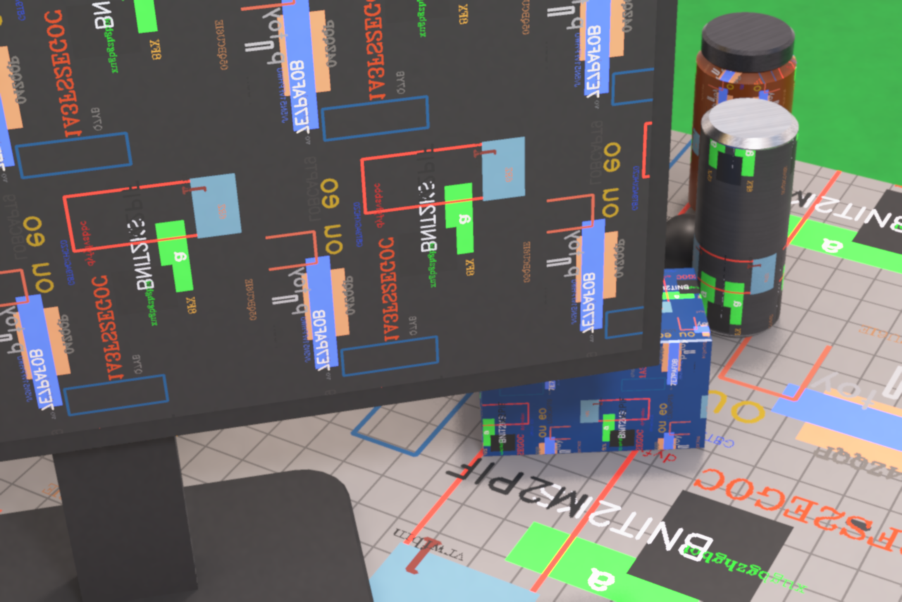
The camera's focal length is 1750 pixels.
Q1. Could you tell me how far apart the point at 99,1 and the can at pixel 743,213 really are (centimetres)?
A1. roughly 43.1 cm

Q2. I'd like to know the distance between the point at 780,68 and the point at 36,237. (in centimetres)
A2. approx 51.7 cm

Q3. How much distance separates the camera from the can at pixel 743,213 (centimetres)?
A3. Somewhere near 97.0 cm.

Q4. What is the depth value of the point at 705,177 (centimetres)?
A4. About 97.4 cm from the camera.

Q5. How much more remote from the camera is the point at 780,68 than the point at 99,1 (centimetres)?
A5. Something like 39.7 cm.

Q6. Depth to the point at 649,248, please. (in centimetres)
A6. Looks like 77.8 cm.

